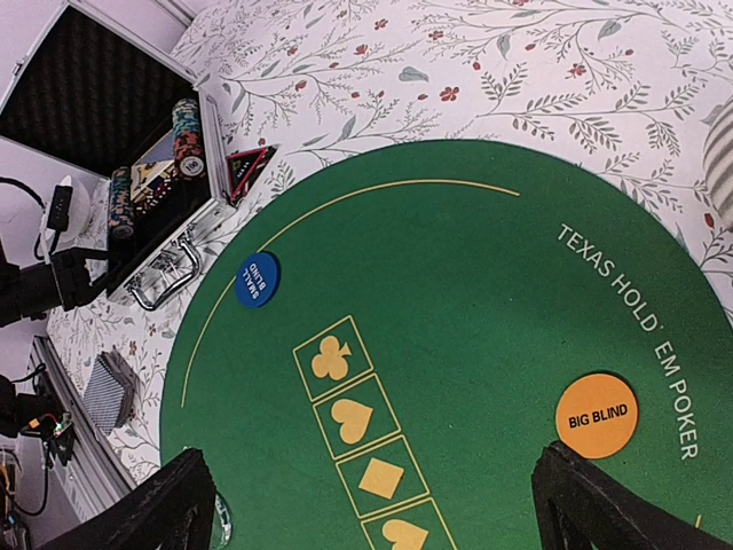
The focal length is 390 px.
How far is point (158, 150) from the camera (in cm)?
43.3
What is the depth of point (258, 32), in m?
0.465
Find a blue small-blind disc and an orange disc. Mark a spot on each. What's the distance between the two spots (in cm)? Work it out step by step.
Blue small-blind disc: at (258, 277), depth ≈ 31.8 cm
Orange disc: at (597, 417), depth ≈ 18.2 cm
Difference in the image plane ≈ 23.3 cm
Depth difference = 31.8 − 18.2 = 13.6 cm
Straight-line distance = √(difference in the image plane² + depth difference²) = √(23.3² + 13.6²) = 27.0 cm
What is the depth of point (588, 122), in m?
0.232
